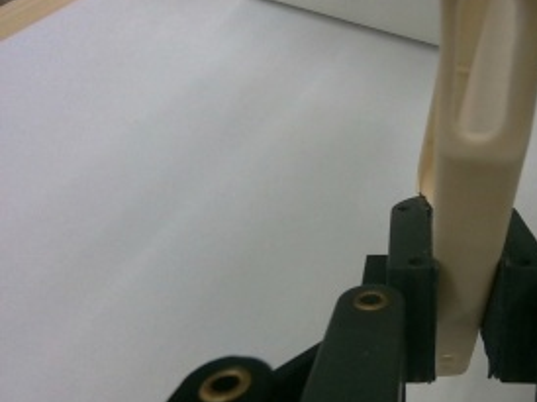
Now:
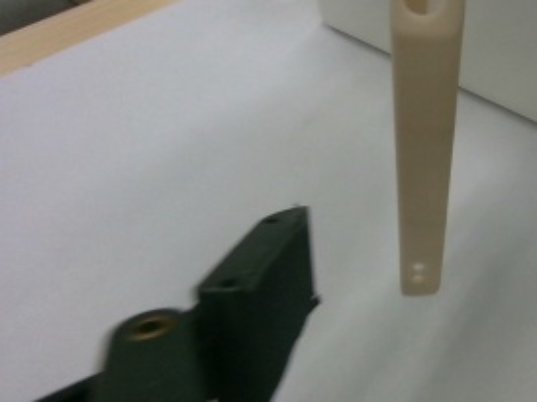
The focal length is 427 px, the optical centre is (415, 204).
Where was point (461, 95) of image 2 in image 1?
[400, 42]
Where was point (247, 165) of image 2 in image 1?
[189, 145]
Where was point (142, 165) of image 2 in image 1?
[77, 163]
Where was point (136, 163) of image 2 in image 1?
[70, 162]
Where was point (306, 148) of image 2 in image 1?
[248, 118]
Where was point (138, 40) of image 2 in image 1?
[52, 38]
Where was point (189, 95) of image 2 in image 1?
[117, 85]
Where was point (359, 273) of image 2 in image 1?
[319, 229]
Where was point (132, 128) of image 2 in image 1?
[60, 128]
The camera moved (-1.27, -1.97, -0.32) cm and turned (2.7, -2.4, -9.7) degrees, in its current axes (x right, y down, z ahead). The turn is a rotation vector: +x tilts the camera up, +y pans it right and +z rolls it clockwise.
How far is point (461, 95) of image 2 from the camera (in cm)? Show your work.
Same point in image 1: (400, 42)
Lens distortion: small
Without the rotation = (400, 42) rotated by (-2.7, 2.4, 9.7) degrees = (443, 66)
Shift in y = 66 − 95 = -29 px
Pixels from centre = 66 − 204 = -138 px
Depth = (focal length × move down − pixels from centre × move ahead) / shift = (427 × (-1.97) − (-138) × (-0.32)) / (-29) = (-841.19 − 44.16) / (-29) = -885.35 / (-29) = 30.5 cm
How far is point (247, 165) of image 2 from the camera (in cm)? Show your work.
Same point in image 1: (189, 145)
Lens distortion: small
Without the rotation = (189, 145) rotated by (-2.7, 2.4, 9.7) degrees = (224, 132)
Shift in y = 132 − 165 = -33 px
Pixels from centre = 132 − 204 = -72 px
Depth = (focal length × move down − pixels from centre × move ahead) / shift = (427 × (-1.97) − (-72) × (-0.32)) / (-33) = (-841.19 − 23.04) / (-33) = -864.23 / (-33) = 26.2 cm
